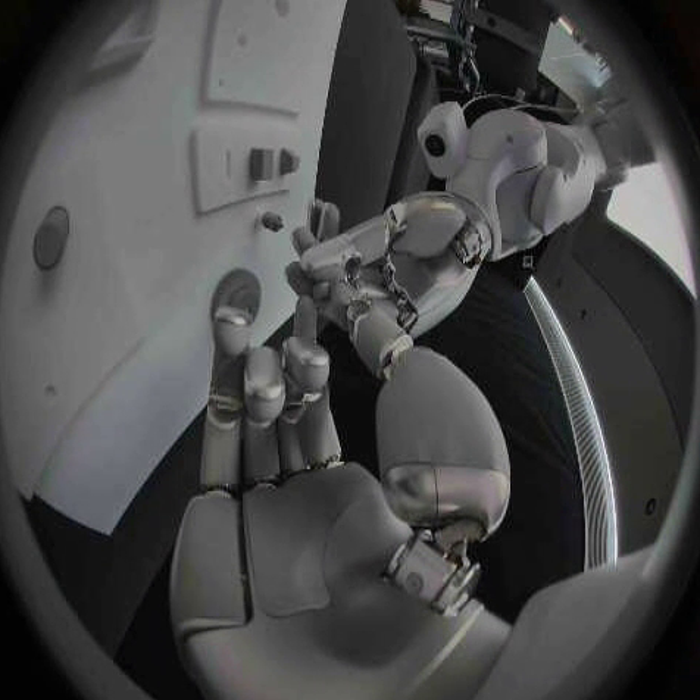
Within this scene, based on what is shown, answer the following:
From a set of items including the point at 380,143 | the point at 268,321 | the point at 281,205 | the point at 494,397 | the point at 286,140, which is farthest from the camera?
the point at 494,397

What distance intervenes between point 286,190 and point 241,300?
112 mm

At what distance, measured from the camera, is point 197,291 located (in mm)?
141

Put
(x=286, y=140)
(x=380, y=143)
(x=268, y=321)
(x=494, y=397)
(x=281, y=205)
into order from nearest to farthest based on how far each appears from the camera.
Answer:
(x=286, y=140) → (x=281, y=205) → (x=268, y=321) → (x=380, y=143) → (x=494, y=397)

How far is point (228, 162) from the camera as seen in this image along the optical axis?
0.110 meters

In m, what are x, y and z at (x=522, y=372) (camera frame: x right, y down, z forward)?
(1.239, 0.130, 1.100)

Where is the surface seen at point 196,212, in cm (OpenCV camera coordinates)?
(-11.8, -8.6, 11.0)

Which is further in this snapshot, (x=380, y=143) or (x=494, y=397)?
(x=494, y=397)

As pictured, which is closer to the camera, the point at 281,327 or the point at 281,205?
the point at 281,205

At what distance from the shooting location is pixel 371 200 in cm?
43.3

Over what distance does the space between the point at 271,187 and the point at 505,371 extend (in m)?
1.465

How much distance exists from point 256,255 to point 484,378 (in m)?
1.247

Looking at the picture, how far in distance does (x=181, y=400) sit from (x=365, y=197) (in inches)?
17.82

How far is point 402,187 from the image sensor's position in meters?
0.681

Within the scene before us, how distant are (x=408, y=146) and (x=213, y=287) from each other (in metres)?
0.781

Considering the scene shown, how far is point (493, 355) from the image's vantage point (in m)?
1.158

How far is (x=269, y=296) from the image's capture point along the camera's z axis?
245 mm

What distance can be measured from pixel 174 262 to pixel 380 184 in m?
0.490

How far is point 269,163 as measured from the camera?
0.423 ft

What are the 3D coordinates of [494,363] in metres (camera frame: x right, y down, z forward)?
(0.961, 0.073, 1.109)

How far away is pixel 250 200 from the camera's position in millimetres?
154

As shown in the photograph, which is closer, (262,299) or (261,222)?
(261,222)

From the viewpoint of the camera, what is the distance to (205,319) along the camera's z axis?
0.160m
